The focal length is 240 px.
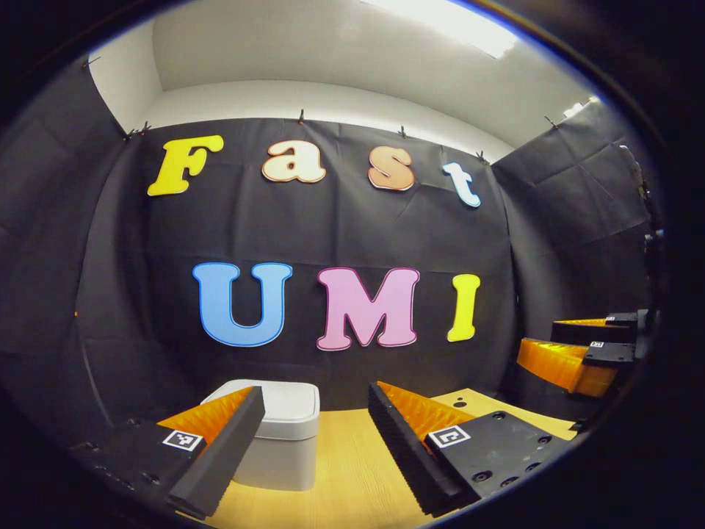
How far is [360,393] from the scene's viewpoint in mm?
763

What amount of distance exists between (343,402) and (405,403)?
0.818 meters

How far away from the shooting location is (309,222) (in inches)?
30.18

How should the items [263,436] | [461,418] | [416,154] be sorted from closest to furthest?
[461,418]
[263,436]
[416,154]

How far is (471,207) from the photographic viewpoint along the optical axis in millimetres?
976

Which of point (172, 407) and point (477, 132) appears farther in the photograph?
point (477, 132)

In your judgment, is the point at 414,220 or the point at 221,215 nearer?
the point at 221,215

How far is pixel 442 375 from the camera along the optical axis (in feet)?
2.769

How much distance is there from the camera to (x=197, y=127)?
68.0 cm

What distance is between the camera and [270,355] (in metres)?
0.686

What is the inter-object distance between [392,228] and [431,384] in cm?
73.8

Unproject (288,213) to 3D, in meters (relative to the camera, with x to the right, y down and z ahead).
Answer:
(-0.212, -0.197, 0.750)

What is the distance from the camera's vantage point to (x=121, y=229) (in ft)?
1.723

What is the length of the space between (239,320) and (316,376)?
1.133 ft

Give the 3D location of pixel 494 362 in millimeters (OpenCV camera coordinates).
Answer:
(730, 530, 913)

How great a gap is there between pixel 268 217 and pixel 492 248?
98.7 centimetres

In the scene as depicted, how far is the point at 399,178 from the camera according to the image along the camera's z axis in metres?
0.902
